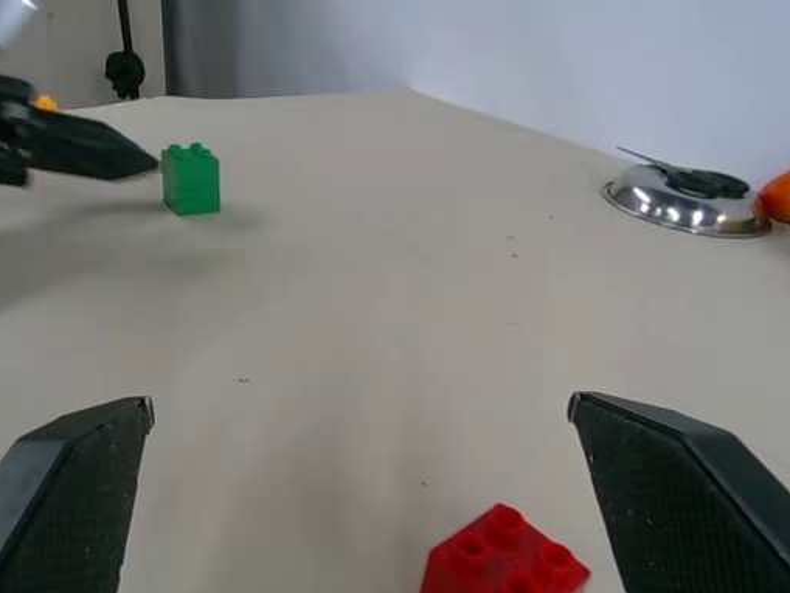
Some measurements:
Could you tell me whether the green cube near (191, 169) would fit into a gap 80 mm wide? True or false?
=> true
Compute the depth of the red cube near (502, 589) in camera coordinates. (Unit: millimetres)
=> 149 mm
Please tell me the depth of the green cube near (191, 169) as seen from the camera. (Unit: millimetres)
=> 420 mm
